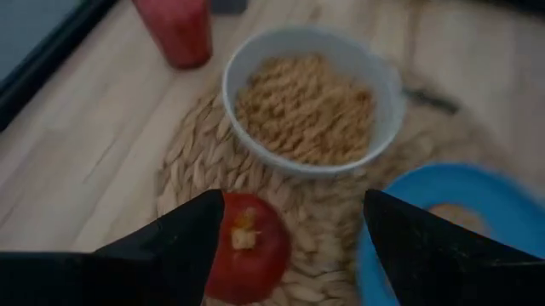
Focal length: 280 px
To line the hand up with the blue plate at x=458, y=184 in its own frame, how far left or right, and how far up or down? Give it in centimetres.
right 16.2 cm, down 5.7 cm
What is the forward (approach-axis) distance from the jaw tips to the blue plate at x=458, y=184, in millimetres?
135 mm
